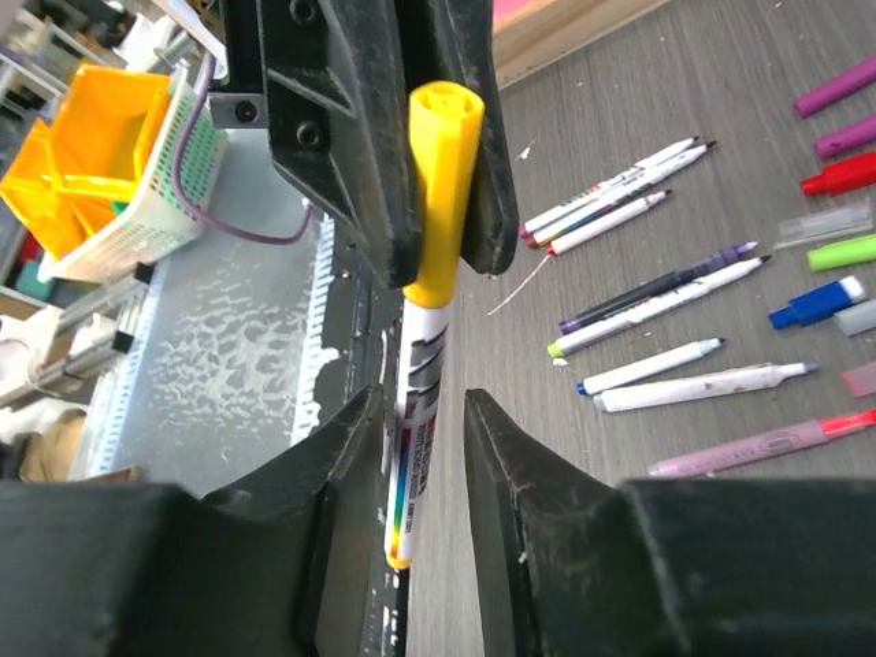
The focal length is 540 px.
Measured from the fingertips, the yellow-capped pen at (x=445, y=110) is eight centimetres away.
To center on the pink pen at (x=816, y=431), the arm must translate right.
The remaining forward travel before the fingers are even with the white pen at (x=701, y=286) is thirteen centimetres.
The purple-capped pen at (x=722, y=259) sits twenty-four centimetres from the gripper's fingertips.
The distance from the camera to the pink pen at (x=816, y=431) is twenty-four centimetres.
